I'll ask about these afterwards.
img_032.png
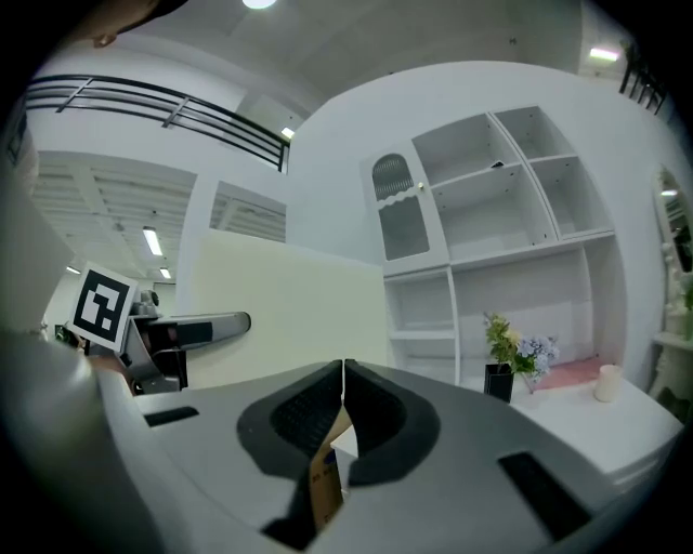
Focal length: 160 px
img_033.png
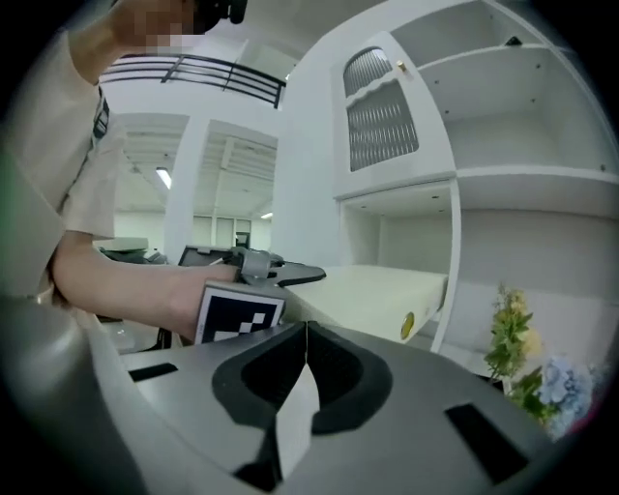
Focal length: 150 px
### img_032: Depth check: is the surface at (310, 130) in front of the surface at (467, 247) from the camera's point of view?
no

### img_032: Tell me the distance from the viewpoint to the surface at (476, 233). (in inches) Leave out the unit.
25

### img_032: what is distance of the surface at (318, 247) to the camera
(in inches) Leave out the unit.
51

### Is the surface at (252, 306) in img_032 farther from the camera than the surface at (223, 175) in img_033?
no

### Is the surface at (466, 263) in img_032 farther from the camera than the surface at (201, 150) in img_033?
no

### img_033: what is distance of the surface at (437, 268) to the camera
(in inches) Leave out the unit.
14

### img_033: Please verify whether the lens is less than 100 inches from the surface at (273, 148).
yes

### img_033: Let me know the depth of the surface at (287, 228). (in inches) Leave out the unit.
46

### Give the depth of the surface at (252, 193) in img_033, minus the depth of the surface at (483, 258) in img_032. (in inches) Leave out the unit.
111

